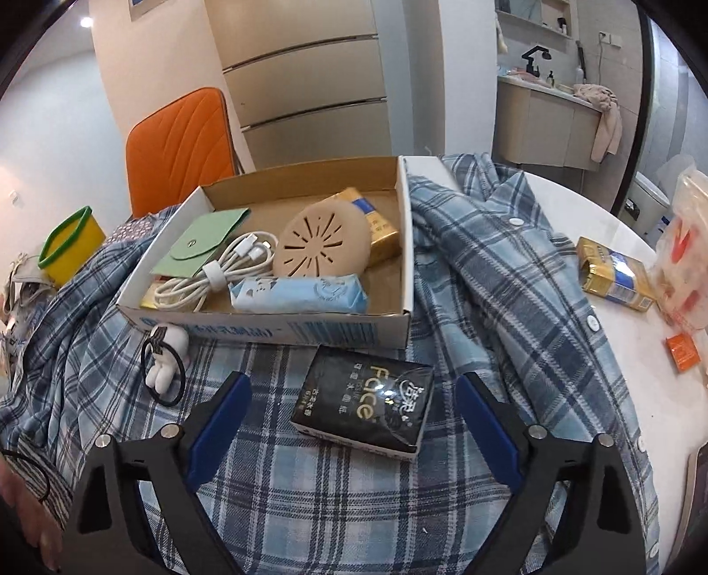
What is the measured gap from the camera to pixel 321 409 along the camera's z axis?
122 mm

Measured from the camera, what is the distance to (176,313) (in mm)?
154

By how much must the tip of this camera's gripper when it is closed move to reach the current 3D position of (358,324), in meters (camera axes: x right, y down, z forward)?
(0.001, -0.023, 0.010)

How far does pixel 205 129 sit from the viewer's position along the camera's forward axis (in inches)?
13.57

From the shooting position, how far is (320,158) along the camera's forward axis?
894 millimetres

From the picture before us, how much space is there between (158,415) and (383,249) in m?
0.209

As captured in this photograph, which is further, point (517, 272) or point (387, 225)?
point (387, 225)

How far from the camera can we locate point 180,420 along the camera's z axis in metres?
0.144

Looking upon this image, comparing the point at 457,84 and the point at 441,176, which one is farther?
the point at 457,84

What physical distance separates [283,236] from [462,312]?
142 millimetres

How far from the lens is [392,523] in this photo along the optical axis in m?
0.098

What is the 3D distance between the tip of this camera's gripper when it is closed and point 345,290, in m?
0.041

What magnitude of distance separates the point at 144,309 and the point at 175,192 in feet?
1.394

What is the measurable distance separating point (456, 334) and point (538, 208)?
7.39 inches

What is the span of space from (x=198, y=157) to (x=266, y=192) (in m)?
0.242

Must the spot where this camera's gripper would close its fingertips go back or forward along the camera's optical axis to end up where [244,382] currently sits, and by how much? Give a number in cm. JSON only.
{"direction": "back", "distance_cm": 3.0}

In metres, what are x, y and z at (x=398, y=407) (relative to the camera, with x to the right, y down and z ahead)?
(0.021, 0.051, 0.118)

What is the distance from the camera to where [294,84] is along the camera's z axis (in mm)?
666

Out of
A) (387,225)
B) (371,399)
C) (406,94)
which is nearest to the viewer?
(371,399)

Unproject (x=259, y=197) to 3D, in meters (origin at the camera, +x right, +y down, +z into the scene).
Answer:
(-0.108, -0.116, 0.284)

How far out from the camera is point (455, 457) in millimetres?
115

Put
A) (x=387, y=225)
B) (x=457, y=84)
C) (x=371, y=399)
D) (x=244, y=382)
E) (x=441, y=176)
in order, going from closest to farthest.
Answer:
(x=244, y=382), (x=371, y=399), (x=387, y=225), (x=441, y=176), (x=457, y=84)

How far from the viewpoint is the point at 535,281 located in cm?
13.9

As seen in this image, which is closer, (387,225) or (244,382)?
(244,382)

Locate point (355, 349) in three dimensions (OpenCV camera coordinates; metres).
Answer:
(0.001, 0.032, 0.168)

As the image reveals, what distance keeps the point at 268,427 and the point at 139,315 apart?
0.465ft

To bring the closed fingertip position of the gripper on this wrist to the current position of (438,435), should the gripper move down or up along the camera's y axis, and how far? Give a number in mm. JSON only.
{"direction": "down", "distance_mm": 36}
